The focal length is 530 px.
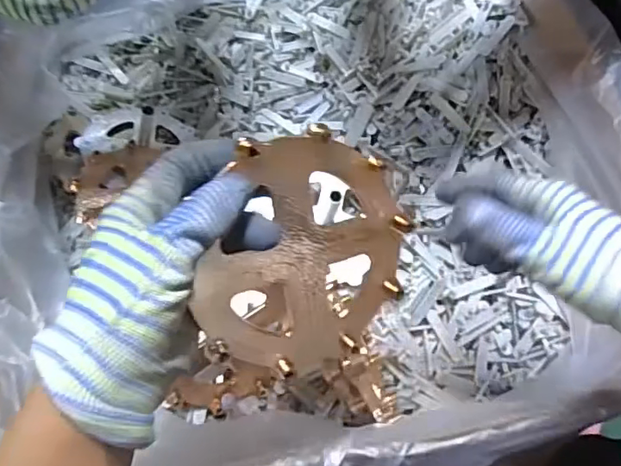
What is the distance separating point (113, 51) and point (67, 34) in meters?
0.07

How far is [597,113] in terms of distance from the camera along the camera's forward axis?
45.6 cm

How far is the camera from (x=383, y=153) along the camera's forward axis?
589 mm

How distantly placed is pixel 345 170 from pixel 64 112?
452mm

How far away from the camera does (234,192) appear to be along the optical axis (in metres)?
0.24

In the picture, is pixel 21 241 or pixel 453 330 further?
pixel 453 330

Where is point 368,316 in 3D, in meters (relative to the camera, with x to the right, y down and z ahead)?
(0.035, 0.048, 0.323)

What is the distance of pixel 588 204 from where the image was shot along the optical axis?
297 mm

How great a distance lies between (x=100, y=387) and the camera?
213 millimetres

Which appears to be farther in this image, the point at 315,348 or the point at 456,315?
the point at 456,315

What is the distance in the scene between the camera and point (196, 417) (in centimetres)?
48.3

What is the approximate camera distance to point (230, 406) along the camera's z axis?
485 millimetres

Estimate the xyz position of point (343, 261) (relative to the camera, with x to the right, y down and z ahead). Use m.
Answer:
(0.019, 0.014, 0.305)

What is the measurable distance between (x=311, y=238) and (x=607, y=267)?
156 mm

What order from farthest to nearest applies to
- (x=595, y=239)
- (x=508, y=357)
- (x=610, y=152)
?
(x=508, y=357)
(x=610, y=152)
(x=595, y=239)

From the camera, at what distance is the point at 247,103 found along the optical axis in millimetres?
648

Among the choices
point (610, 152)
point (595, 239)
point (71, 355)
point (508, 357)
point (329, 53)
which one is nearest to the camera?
point (71, 355)

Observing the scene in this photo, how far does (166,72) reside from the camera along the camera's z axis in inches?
26.51

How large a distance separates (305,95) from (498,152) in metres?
0.24

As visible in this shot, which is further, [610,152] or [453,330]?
[453,330]

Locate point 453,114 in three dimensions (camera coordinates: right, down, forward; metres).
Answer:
(0.154, -0.129, 0.553)

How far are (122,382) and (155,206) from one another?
0.08 meters

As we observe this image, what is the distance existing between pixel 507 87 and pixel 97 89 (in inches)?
19.46
